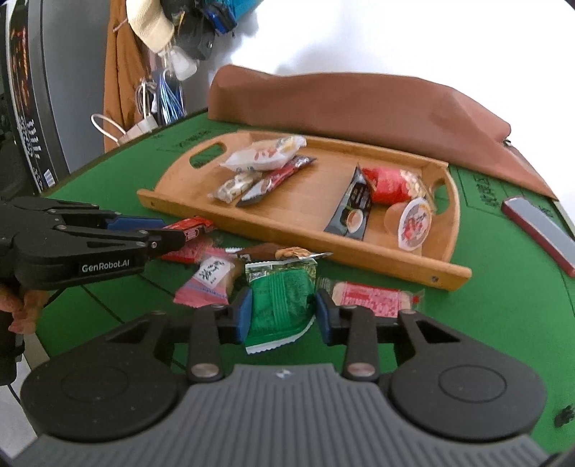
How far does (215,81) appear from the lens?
1.900 ft

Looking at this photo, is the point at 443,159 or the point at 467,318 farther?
the point at 443,159

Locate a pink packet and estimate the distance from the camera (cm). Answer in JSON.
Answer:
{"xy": [210, 280], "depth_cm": 19.3}

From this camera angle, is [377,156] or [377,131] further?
[377,131]

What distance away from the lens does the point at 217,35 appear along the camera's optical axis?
831 mm

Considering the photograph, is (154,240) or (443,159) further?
(443,159)

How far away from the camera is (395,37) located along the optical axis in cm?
69.2

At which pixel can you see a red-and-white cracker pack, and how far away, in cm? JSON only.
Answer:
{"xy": [370, 298], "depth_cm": 19.5}

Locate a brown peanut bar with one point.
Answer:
(273, 252)

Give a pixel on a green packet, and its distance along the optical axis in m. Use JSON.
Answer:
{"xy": [280, 295], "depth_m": 0.135}

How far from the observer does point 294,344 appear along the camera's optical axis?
0.175 m

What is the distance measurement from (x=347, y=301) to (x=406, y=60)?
0.921m

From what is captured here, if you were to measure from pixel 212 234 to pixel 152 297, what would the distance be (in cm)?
9.2

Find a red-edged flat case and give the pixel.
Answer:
(539, 230)

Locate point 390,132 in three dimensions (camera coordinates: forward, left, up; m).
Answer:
(0.461, -0.201, 0.190)

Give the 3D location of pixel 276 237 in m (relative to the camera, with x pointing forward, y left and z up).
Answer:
(0.244, 0.009, -0.006)

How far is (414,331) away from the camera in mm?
75

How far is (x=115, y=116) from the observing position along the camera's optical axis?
2.963ft

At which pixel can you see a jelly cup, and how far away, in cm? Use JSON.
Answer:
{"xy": [413, 223], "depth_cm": 22.0}

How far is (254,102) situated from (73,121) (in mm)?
1049

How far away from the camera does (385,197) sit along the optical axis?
10.47 inches

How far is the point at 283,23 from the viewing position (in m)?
0.828

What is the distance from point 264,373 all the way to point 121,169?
0.535 metres
